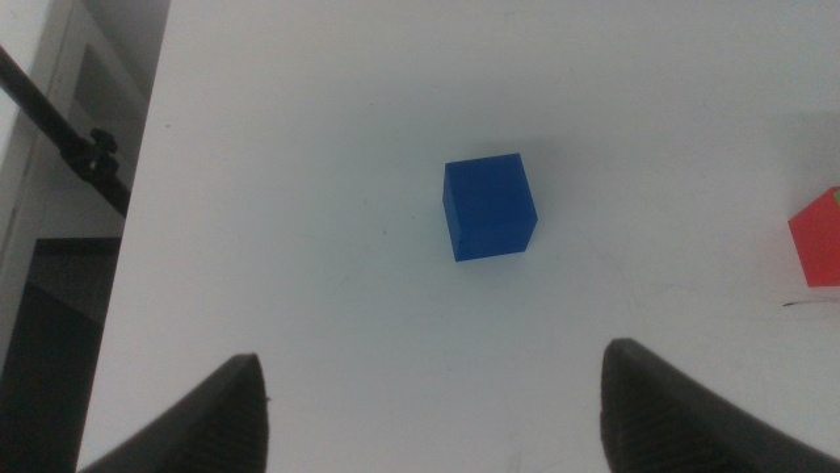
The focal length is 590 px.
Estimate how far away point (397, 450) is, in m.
0.36
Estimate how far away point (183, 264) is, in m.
0.41
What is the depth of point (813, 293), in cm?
39.1
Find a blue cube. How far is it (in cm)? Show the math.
Location: (490, 208)
Endpoints: (482, 157), (497, 255)
Size in pixels = √((497 - 482)² + (255 - 157)²) = 99 px
True size ≈ 6.6 cm
Distance = focal length · true size / size in pixels = 590 · 6.6 / 99 = 39.3 cm
